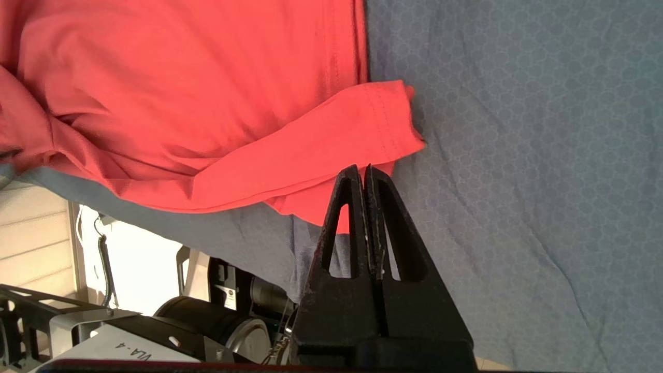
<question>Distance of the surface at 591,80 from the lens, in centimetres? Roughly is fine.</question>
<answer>18 centimetres</answer>
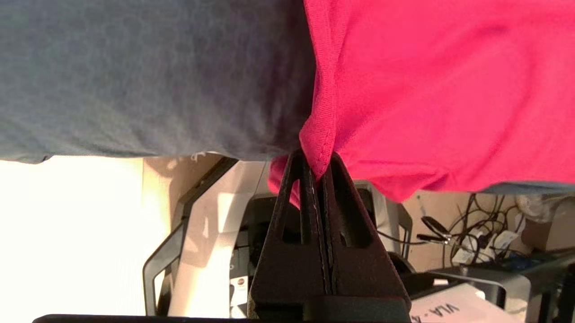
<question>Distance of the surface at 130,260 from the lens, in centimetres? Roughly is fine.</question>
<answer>68 centimetres</answer>
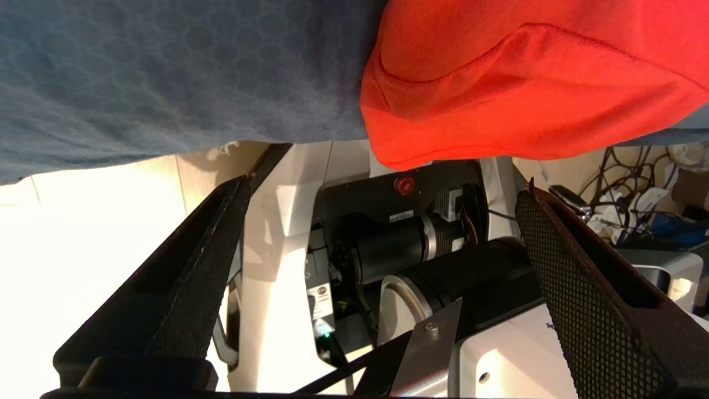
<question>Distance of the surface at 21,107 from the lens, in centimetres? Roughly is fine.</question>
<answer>10 centimetres</answer>
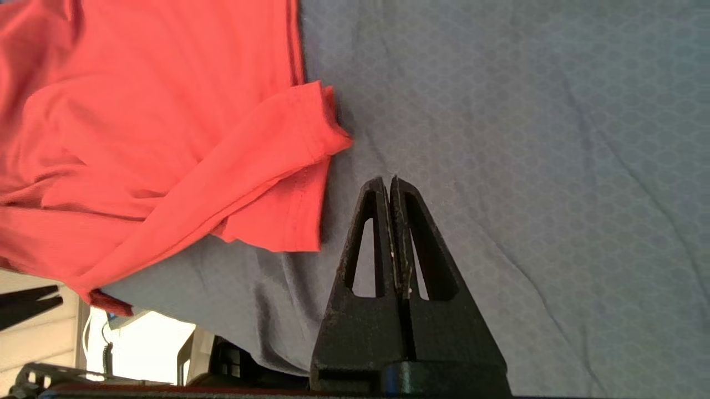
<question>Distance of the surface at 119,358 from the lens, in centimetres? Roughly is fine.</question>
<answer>121 centimetres</answer>
